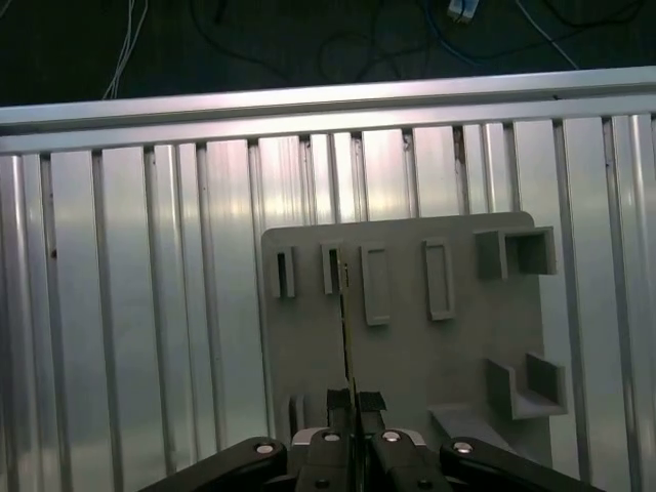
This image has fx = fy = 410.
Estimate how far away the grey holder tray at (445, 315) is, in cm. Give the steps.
Physical size ≈ 20.7 cm
Edge pixels: (266, 355), (542, 336)
Apparent size = sqrt((542 - 266)^2 + (355 - 336)^2) = 277 px
Depth = focal length * physical size / apparent size = 410 * 20.7 / 277 = 30.6 cm
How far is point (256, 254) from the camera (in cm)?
30.9
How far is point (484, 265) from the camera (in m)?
0.289
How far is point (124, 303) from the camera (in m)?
0.305
